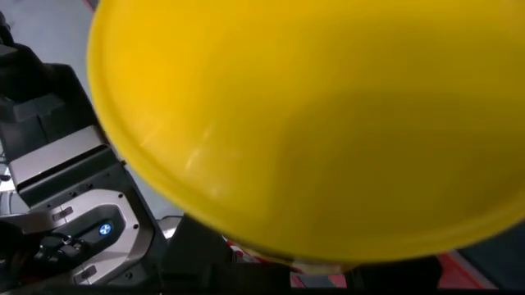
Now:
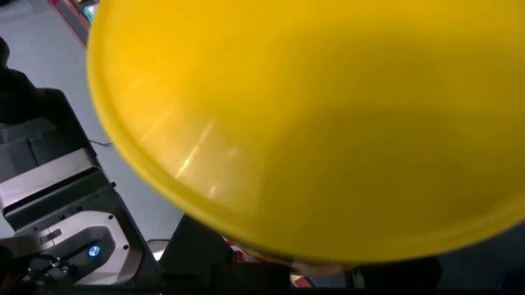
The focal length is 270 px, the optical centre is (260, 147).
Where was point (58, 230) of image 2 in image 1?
[70, 208]
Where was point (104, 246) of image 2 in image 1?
[115, 225]
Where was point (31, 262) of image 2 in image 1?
[42, 240]
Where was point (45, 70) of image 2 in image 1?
[61, 48]
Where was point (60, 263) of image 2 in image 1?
[71, 241]
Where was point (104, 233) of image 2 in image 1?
[114, 212]
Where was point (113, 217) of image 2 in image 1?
[123, 196]
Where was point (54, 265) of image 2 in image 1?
[66, 242]
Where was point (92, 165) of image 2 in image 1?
[101, 142]
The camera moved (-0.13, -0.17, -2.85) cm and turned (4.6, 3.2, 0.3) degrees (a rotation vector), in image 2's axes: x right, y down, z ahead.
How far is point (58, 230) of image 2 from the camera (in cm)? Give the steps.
In image 1: (70, 208)
Lens distortion: small
Corrected for the turn = (70, 208) rotated by (-4.6, -3.2, -0.3) degrees = (42, 236)
Shift in x = 42 - 58 = -16 px
Pixels from centre = 42 - 260 = -218 px
Depth = (focal length × move right - pixels from centre × move ahead) / shift = (270 × (-0.13) - (-218) × (-2.85)) / (-16) = (-35.1 - 621.3) / (-16) = -656.4 / (-16) = 41.0 cm
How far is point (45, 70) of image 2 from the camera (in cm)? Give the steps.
In image 1: (61, 48)
Lens distortion: small
Corrected for the turn = (61, 48) rotated by (-4.6, -3.2, -0.3) degrees = (42, 69)
Shift in x = 42 - 45 = -3 px, too small to triangulate
Estimated depth ≈ 173.1 cm
